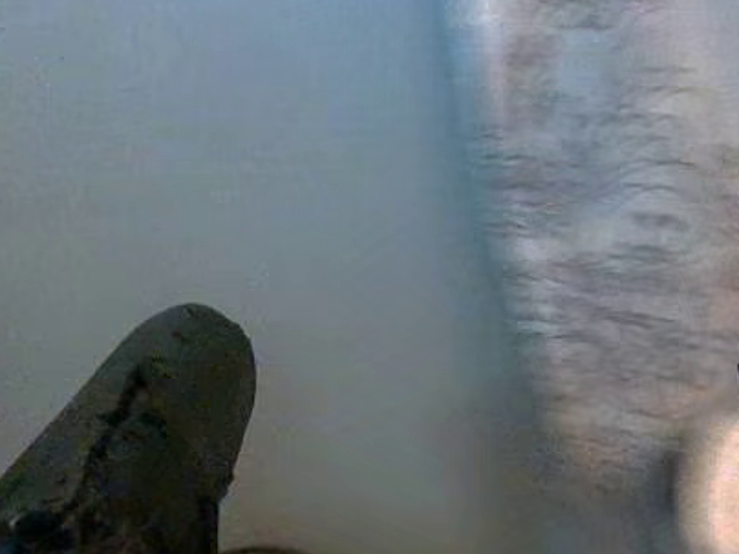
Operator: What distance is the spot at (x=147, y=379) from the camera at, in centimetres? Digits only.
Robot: 8.0
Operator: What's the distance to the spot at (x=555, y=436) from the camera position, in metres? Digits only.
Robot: 0.398
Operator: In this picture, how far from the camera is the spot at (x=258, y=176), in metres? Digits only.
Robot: 0.604
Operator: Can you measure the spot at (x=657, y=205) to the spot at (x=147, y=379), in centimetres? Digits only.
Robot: 31.7
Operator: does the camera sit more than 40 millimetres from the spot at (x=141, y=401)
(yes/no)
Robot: Yes.
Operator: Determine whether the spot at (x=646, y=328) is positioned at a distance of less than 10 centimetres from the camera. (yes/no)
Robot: No.
